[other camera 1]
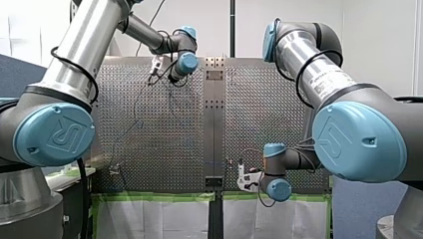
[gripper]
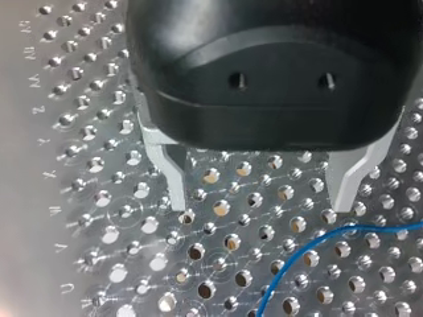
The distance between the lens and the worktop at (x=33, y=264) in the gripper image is one hundred ninety-nine millimetres.
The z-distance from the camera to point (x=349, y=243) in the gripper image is two hundred twenty-two millimetres.
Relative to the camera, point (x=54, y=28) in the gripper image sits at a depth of two hundred fifty-six millimetres.
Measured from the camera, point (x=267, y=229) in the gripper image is two hundred twenty millimetres away.
